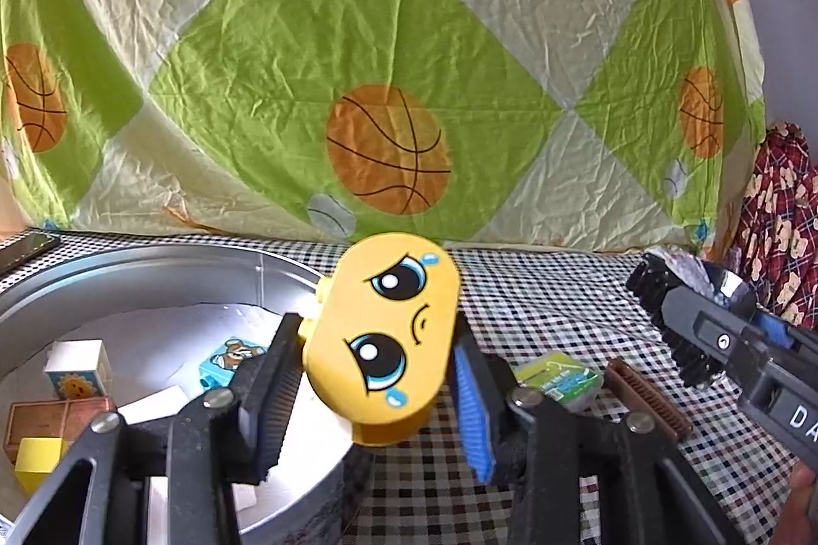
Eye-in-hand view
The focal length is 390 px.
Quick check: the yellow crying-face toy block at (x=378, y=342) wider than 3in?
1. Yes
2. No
2
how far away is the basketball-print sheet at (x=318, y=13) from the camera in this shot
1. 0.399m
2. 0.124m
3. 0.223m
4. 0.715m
1
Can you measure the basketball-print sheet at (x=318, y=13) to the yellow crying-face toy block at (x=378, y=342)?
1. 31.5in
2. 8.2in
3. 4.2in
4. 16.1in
4
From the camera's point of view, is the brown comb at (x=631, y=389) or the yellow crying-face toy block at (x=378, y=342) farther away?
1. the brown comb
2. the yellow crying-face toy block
1
